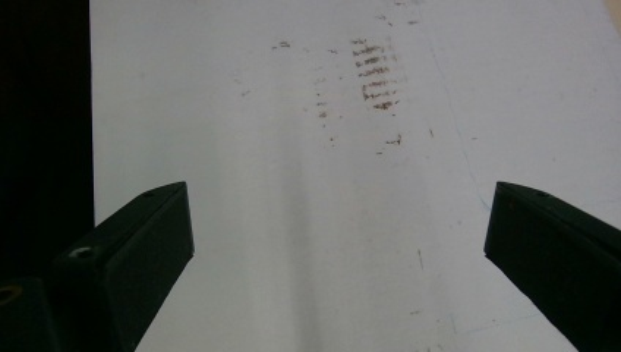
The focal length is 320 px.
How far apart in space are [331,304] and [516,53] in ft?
0.94

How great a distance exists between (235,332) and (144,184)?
130mm

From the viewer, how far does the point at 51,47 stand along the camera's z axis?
0.37 m

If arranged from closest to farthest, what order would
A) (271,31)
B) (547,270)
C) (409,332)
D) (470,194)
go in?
(547,270) → (409,332) → (470,194) → (271,31)

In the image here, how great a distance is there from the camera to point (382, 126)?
0.27 metres

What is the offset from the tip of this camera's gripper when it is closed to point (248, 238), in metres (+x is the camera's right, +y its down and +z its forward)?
(-0.056, 0.041, 0.130)

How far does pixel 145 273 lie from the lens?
0.07m

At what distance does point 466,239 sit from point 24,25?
1.739ft

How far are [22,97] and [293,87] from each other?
0.31 meters

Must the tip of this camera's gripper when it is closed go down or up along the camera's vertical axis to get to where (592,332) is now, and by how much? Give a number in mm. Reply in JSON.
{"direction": "down", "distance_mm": 25}

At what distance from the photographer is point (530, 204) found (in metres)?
0.08

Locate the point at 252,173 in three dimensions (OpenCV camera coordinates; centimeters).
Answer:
(-4.6, -0.1, 25.4)

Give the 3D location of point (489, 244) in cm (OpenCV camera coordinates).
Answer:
(5.5, 2.1, 9.6)

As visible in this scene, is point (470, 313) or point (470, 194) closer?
point (470, 313)

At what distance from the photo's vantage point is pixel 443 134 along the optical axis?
0.28 metres

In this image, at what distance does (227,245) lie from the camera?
24.0 centimetres

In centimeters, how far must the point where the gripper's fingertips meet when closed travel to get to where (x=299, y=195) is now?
14.2

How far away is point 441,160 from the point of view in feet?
0.89

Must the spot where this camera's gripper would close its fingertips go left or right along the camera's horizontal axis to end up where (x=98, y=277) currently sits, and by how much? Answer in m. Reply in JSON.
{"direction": "left", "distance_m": 0.047}

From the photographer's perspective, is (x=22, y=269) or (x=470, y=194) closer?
(x=470, y=194)

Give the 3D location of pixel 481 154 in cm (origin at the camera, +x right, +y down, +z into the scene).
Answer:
(14.8, -1.8, 27.5)

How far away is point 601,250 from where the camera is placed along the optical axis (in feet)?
0.21

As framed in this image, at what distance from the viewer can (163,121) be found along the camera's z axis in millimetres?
258

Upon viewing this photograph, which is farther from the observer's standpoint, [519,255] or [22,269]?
[22,269]

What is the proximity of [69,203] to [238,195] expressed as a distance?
20.9 centimetres

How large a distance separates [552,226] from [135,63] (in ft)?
0.99

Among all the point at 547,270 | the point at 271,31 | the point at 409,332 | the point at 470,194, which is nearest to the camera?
the point at 547,270
